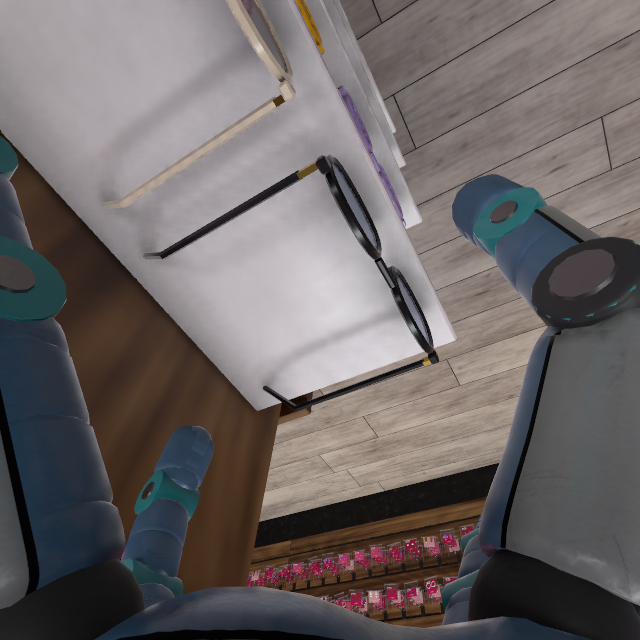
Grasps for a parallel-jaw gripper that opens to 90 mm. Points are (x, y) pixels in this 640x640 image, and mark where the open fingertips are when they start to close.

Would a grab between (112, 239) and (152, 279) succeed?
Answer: No

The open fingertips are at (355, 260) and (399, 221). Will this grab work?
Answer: Yes

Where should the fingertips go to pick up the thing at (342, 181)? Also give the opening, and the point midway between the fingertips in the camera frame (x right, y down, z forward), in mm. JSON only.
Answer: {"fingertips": [[362, 264], [406, 244]], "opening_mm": 28, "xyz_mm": [37, -37, 246]}

